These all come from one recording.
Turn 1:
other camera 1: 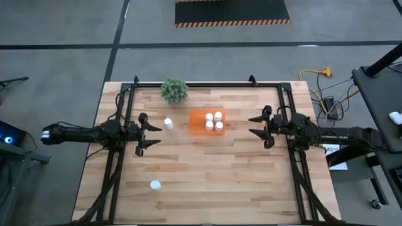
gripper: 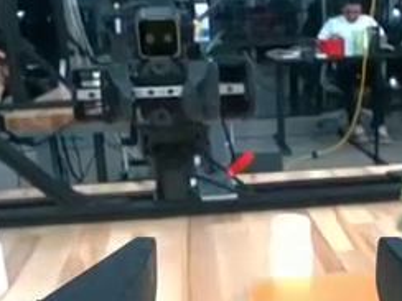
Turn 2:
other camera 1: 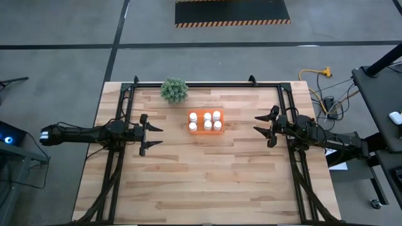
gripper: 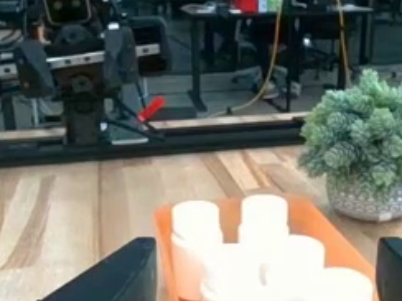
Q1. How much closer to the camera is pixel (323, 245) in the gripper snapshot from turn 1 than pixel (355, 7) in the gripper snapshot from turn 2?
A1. 3.494 m.

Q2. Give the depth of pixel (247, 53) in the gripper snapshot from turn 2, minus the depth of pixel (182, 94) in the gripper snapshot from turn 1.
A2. 3.672 m.

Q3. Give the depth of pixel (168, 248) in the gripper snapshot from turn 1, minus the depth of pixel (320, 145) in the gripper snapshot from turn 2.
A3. 0.129 m.

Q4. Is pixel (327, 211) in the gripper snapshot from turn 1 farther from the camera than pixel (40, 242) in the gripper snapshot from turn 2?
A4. Yes.

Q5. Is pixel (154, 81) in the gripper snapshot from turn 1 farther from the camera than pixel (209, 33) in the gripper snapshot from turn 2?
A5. No.

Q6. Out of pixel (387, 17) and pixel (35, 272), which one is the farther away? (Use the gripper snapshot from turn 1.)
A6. Pixel (387, 17).

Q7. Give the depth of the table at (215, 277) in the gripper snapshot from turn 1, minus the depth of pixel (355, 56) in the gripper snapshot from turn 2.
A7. -3.745 m.

